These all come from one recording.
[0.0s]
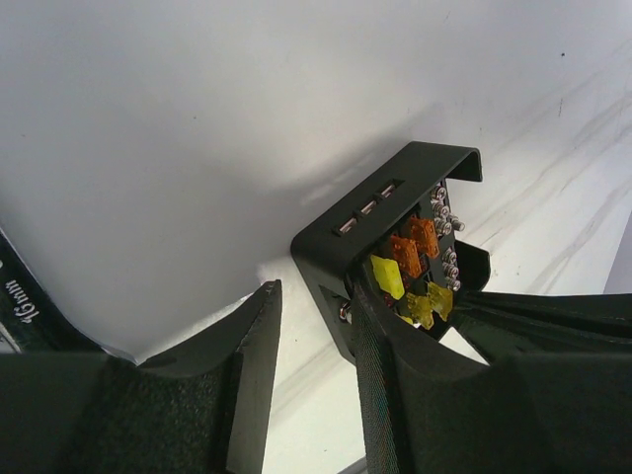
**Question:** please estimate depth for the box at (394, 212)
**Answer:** Approximately 14.2 centimeters.

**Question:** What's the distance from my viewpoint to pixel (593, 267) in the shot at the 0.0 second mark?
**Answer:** Approximately 45.3 centimeters.

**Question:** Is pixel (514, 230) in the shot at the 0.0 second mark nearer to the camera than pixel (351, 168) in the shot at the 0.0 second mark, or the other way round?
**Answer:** Pixel (351, 168) in the shot at the 0.0 second mark.

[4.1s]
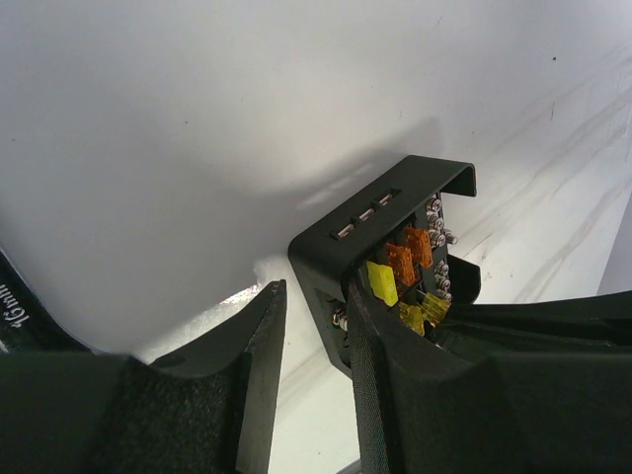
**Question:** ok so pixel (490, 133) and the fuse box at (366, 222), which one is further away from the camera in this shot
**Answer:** Pixel (490, 133).

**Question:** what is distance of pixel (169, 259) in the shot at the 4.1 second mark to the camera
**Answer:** Approximately 12.8 centimeters.

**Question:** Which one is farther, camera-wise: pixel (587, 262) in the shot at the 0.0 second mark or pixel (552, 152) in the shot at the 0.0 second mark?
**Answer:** Pixel (587, 262) in the shot at the 0.0 second mark.

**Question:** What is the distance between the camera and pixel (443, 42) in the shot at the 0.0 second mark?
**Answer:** Approximately 17.3 centimeters.

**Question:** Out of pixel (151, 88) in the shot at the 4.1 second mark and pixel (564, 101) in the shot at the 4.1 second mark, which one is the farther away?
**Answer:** Pixel (564, 101) in the shot at the 4.1 second mark.

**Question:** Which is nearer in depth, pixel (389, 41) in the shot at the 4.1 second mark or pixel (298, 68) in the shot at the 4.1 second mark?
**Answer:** Pixel (298, 68) in the shot at the 4.1 second mark.

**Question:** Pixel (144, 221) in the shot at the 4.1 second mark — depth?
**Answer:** Approximately 11.9 centimeters.

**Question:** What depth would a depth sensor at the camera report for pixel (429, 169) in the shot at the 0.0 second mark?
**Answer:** Approximately 15.6 centimeters.

